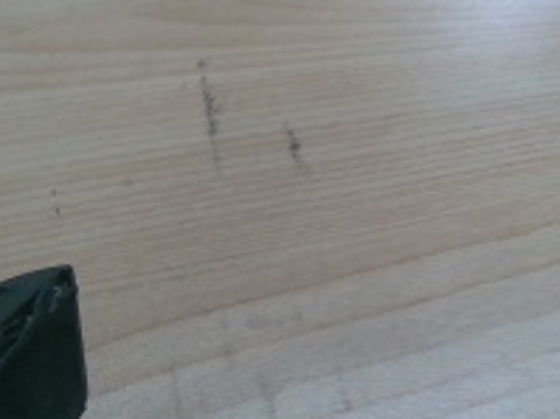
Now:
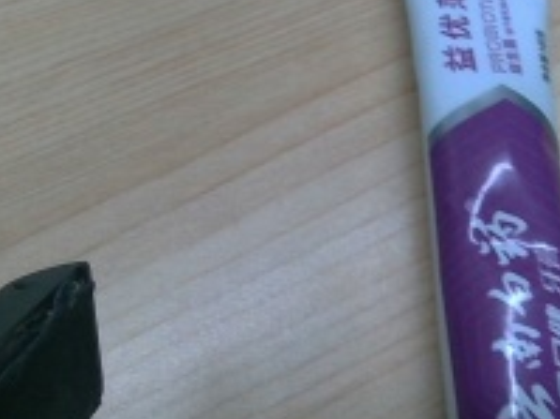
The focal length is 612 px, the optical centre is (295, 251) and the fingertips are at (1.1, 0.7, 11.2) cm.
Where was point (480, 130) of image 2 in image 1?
out of view
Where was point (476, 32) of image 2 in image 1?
out of view
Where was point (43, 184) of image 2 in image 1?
[370, 224]
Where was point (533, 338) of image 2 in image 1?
out of view
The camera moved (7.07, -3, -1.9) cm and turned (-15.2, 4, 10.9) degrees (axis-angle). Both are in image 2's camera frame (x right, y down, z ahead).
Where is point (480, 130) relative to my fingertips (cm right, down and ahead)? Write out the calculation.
Same point in image 1: out of view, so can't triangulate
Depth by eye ≈ 14.5 cm
Right of the camera = (x − centre x) × depth / focal length = (480 − 295) × 14.5 / 612 = 4.4 cm
Down from the camera = (y − centre y) × depth / focal length = (130 − 251) × 14.5 / 612 = -2.9 cm
Offset = (right, down, depth) − fingertips = (4.4, -2.9, 14.5) − (1.1, 0.7, 11.2) = (3.3, -3.6, 3.3) cm
If I closed now, would that point be between the fingertips? no
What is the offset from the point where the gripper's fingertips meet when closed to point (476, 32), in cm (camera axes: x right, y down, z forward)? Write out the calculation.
Same point in image 1: out of view, so can't triangulate
Depth by eye ≈ 15.7 cm
Right of the camera = (x − centre x) × depth / focal length = (476 − 295) × 15.7 / 612 = 4.6 cm
Down from the camera = (y − centre y) × depth / focal length = (32 − 251) × 15.7 / 612 = -5.6 cm
Offset = (right, down, depth) − fingertips = (4.6, -5.6, 15.7) − (1.1, 0.7, 11.2) = (3.5, -6.3, 4.5) cm
If I closed now, would that point be between the fingertips? no
